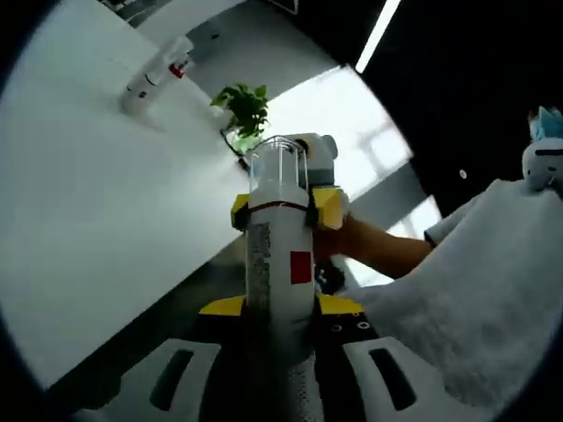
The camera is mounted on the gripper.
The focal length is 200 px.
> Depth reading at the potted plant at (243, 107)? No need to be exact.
106cm.
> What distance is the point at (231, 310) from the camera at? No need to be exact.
9cm.
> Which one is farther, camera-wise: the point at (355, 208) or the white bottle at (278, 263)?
The point at (355, 208).
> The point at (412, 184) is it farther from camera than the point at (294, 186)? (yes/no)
Yes.
